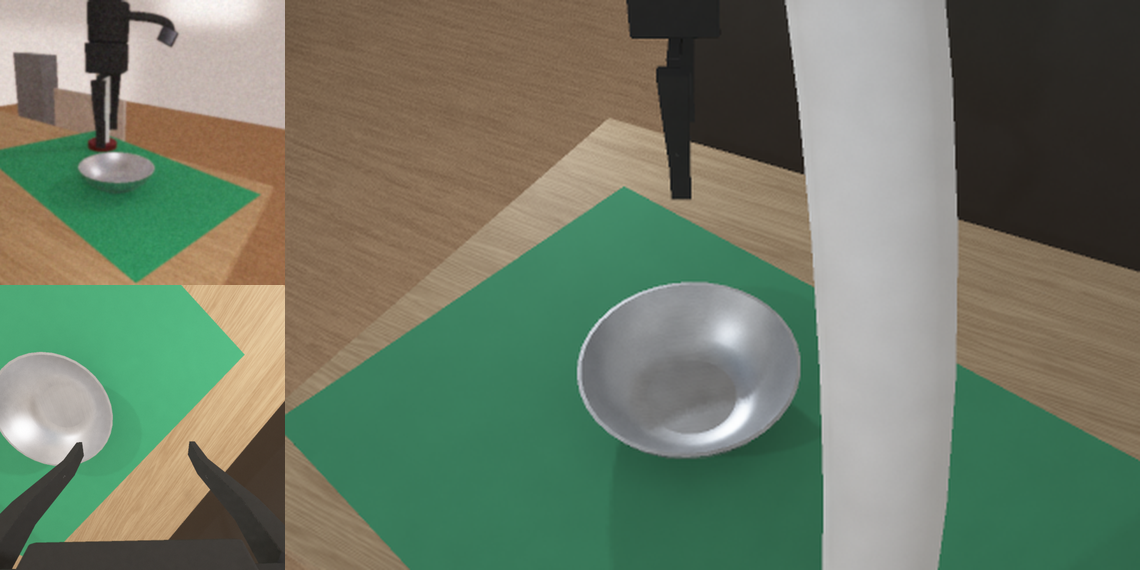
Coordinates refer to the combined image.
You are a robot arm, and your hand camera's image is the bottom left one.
farther from viewpoint the spot at pixel (103, 493) vs the spot at pixel (212, 373): the spot at pixel (103, 493)
the bowl seen at (50, 407) depth value: 31 cm
larger camera distance the spot at pixel (148, 484) or the spot at pixel (98, 325): the spot at pixel (148, 484)
estimated 3D distance, the bowl seen at (50, 407) to the spot at pixel (5, 335): 12 cm
the spot at pixel (148, 484) distance from the spot at pixel (212, 373): 24 cm
the spot at pixel (170, 355) z distance from camera: 29 cm
